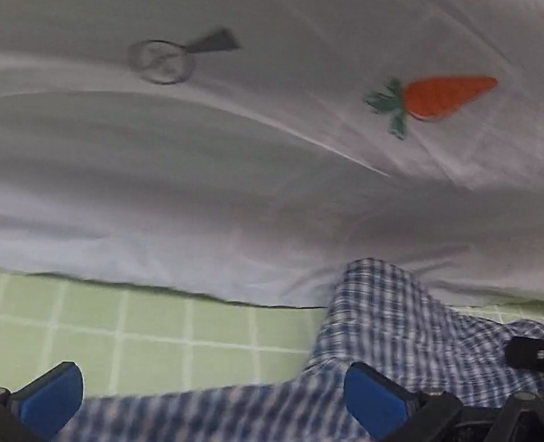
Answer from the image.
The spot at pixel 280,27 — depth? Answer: Approximately 0.179 m
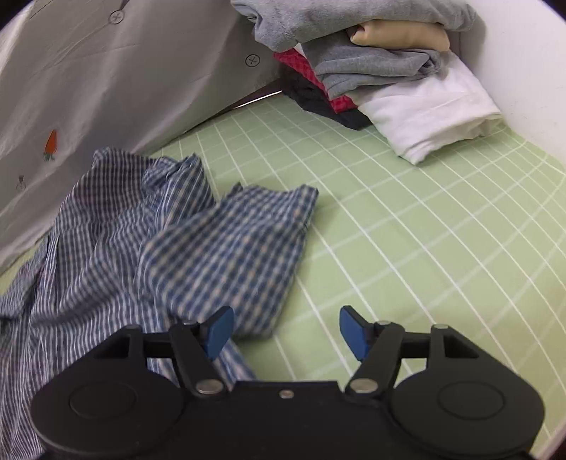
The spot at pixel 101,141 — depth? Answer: Approximately 0.375 m
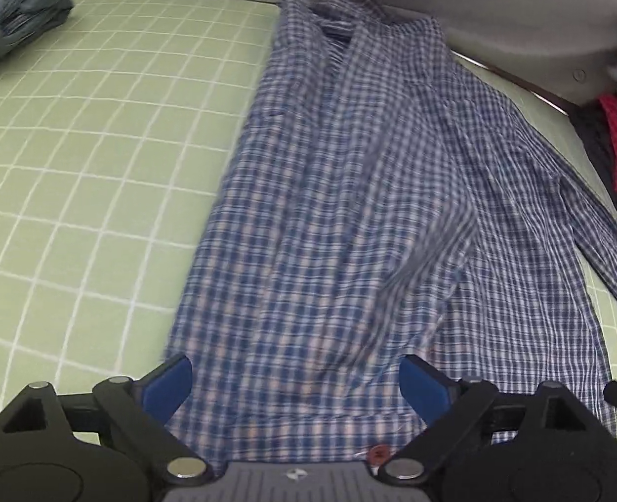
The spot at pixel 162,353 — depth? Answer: Approximately 0.204 m
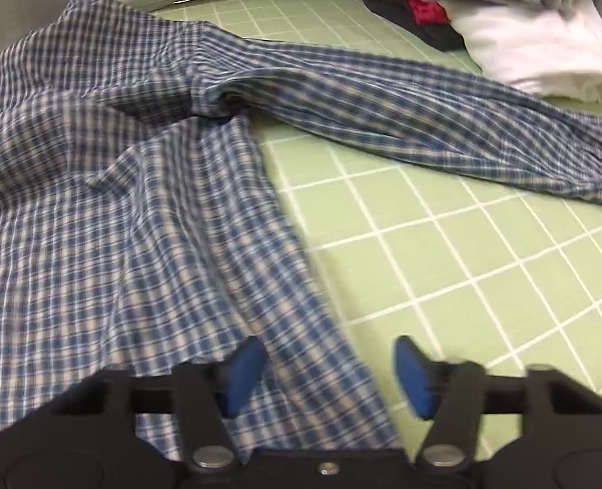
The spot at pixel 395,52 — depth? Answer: Approximately 0.349 m
